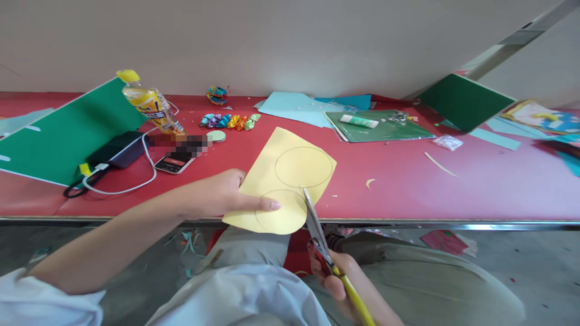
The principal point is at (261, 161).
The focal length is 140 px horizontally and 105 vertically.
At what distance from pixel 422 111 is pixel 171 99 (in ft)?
3.403

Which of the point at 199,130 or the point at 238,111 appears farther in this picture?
the point at 238,111

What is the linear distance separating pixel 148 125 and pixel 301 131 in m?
0.515

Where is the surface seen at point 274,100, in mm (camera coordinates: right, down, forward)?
(52, -324, 571)

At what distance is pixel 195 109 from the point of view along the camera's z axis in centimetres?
55.3

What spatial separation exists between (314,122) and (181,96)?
0.569 m

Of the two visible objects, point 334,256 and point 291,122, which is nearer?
point 334,256

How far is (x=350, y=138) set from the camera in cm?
45.1

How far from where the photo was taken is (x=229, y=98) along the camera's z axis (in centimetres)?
62.0

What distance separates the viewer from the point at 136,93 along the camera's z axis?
11.83 inches

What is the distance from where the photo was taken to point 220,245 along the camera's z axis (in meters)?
0.390

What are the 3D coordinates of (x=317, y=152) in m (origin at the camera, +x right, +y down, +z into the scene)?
(0.061, -0.013, 0.158)

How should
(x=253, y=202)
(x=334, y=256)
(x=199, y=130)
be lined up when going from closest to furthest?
(x=253, y=202) → (x=334, y=256) → (x=199, y=130)

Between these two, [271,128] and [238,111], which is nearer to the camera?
[271,128]

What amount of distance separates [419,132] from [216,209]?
0.693 metres

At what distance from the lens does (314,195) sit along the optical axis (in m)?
0.168

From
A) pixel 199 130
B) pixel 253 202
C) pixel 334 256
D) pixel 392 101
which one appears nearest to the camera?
pixel 253 202

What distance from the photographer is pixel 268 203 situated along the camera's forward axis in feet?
0.503

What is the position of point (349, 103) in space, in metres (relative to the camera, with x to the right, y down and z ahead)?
(0.356, -0.313, 0.584)

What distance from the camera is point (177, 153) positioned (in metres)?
0.452

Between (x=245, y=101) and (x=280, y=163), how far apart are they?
559mm

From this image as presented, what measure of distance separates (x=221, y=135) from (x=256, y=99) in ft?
1.051

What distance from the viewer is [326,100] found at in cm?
61.9
